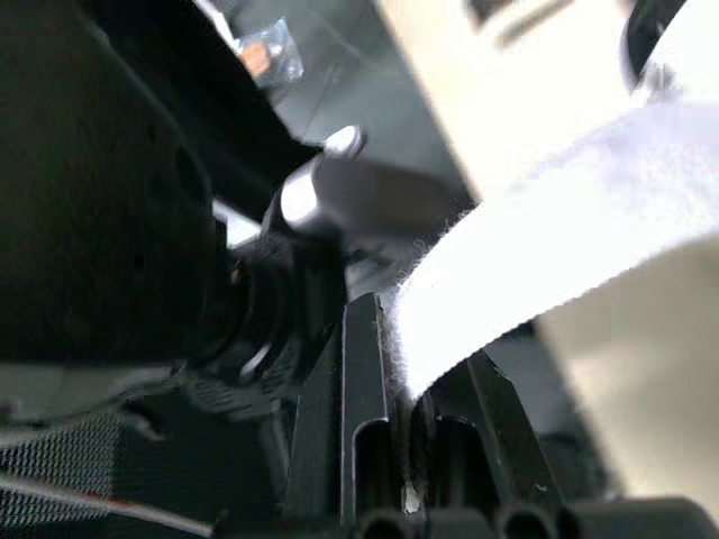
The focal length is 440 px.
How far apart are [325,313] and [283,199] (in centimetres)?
12.9

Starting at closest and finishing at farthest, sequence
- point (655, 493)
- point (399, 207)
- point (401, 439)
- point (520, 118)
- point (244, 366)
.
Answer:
1. point (401, 439)
2. point (655, 493)
3. point (520, 118)
4. point (244, 366)
5. point (399, 207)

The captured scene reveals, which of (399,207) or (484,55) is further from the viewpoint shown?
(399,207)

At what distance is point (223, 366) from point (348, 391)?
0.196m

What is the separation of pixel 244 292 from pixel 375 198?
173 millimetres

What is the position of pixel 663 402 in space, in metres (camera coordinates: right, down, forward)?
(0.089, 0.038, 0.129)

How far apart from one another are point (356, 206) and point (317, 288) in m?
0.098

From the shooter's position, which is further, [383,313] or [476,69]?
[476,69]

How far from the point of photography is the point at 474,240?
6.2cm

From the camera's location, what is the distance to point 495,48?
0.204 meters

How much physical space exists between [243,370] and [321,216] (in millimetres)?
145

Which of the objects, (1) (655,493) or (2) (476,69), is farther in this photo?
(2) (476,69)

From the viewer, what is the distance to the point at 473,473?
0.061 m

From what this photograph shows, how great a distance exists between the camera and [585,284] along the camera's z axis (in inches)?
2.14

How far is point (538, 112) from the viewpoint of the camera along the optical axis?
7.23 inches

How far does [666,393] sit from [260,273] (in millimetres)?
200

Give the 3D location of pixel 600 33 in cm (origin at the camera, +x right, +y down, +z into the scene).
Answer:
(9.9, -10.0, 18.0)

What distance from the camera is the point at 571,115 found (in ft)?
0.576

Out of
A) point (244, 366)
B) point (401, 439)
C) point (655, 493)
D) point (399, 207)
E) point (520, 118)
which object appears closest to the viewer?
point (401, 439)

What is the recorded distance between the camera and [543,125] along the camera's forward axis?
18.1cm

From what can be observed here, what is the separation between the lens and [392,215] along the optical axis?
0.375 m

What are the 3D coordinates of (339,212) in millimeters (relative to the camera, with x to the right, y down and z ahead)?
(-18, -48, 352)

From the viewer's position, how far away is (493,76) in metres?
0.200
